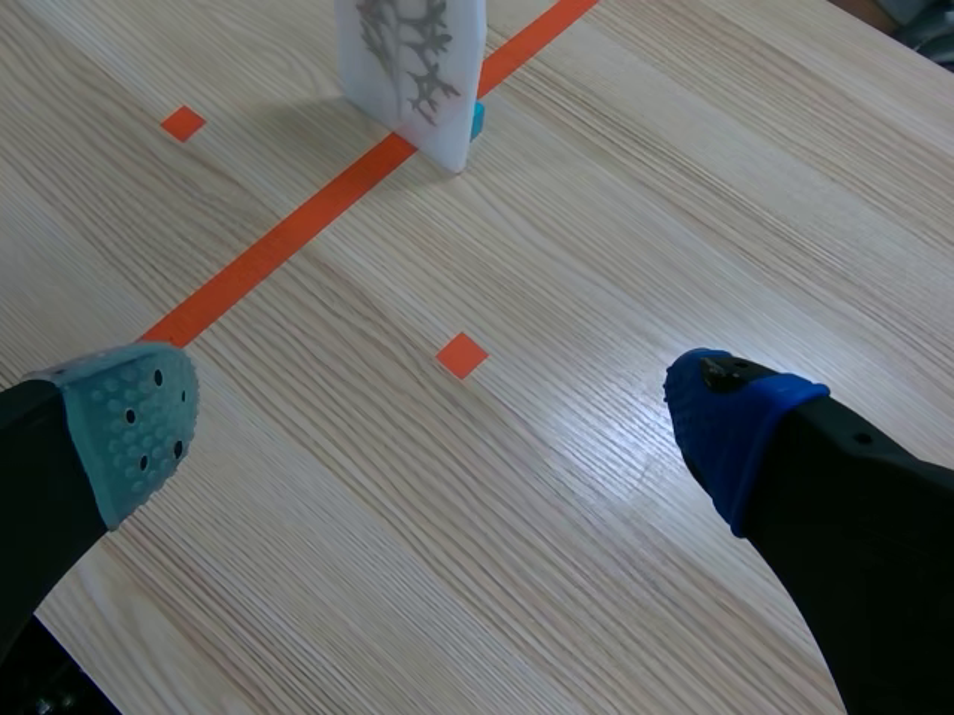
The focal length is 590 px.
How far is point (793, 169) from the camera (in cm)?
37.4
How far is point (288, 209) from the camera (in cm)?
32.6
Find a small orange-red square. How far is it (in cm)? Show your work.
Location: (462, 353)
Edge pixels: (448, 369), (475, 343)
Size in pixels = √((475 - 448)² + (369 - 343)²) = 37 px
Actual size ≈ 2.0 cm
Distance from the camera = focal length × actual size / size in pixels = 590 × 2.0 / 37 = 31.9 cm
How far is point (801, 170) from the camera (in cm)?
37.4
